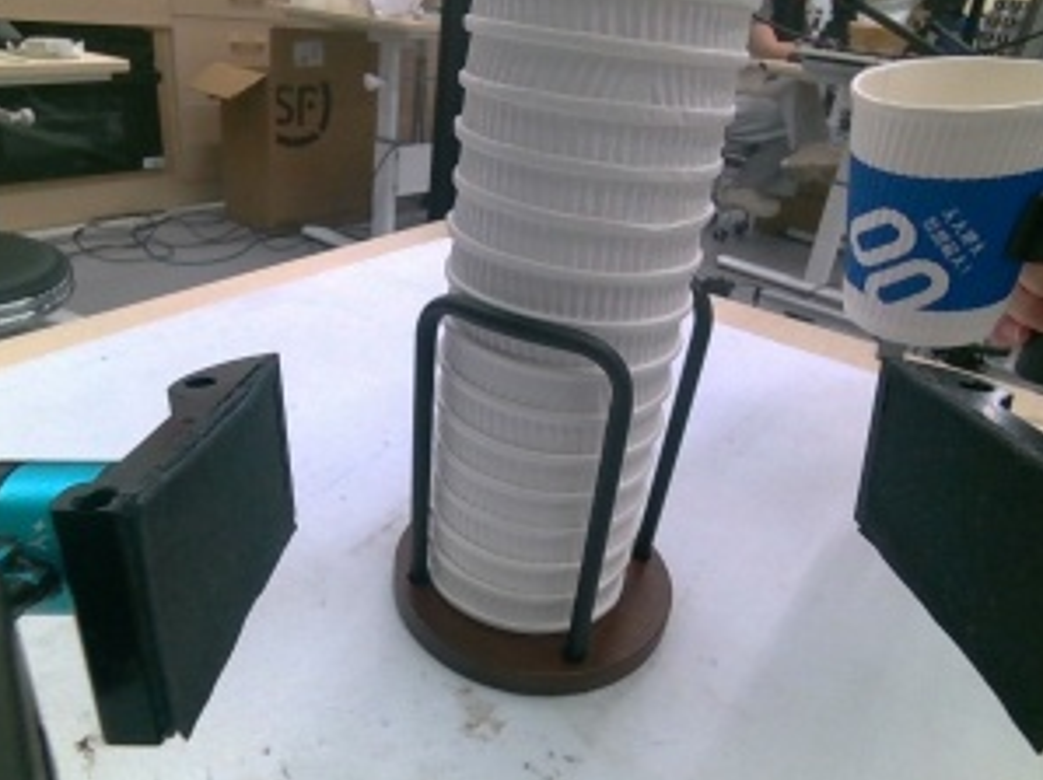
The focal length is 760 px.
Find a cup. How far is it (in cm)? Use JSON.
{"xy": [967, 120], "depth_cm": 23.7}
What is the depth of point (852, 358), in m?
0.559
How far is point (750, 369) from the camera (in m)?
0.515
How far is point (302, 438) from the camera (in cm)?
37.8
